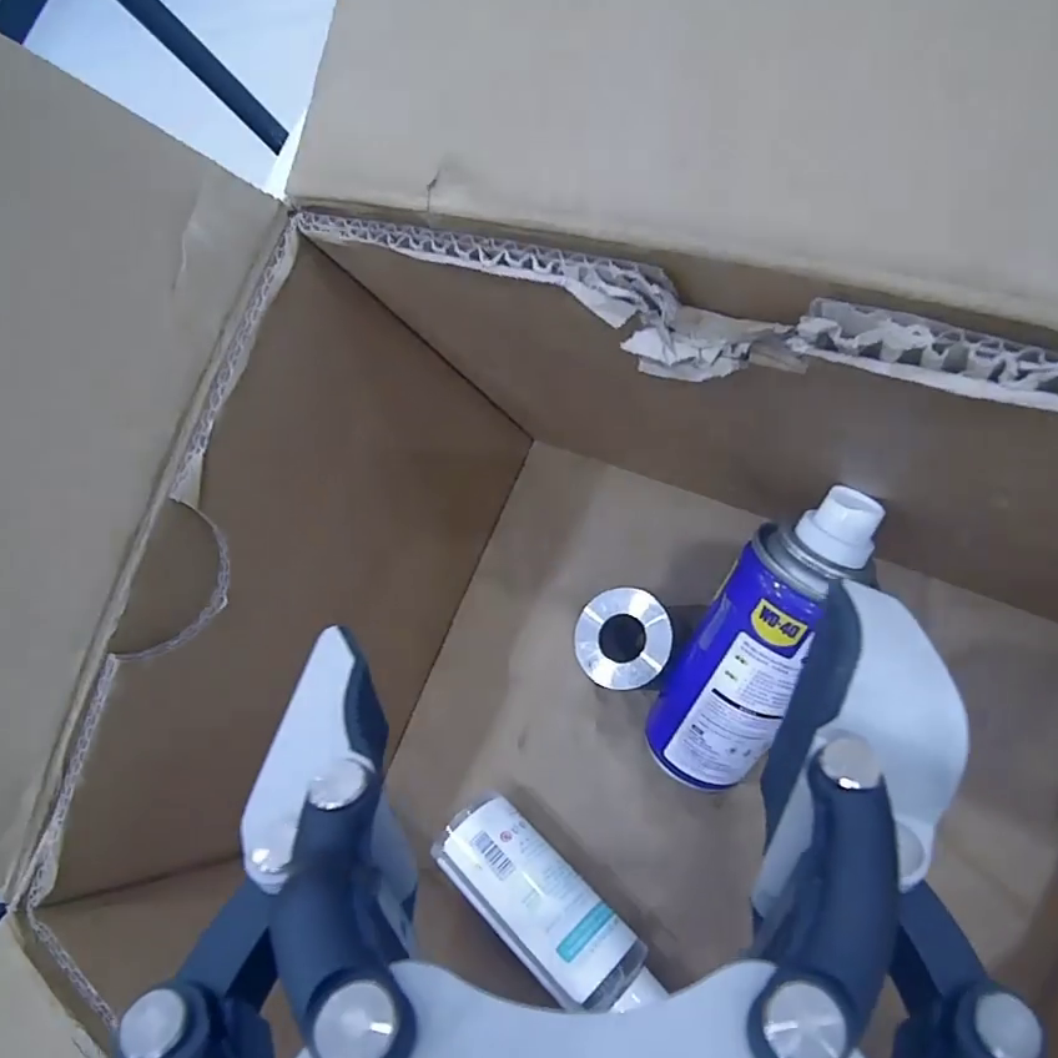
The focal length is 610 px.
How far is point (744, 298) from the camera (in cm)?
13.1
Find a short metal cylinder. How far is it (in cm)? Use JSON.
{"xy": [623, 638], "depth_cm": 25.6}
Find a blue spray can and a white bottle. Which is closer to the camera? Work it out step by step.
Blue spray can: at (741, 669), depth: about 19.8 cm
White bottle: at (542, 906), depth: about 23.2 cm
Comparison: 19.8 < 23.2
Answer: blue spray can
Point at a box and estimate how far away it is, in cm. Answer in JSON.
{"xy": [829, 94], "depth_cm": 11.3}
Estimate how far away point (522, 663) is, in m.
0.300
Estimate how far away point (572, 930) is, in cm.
22.7
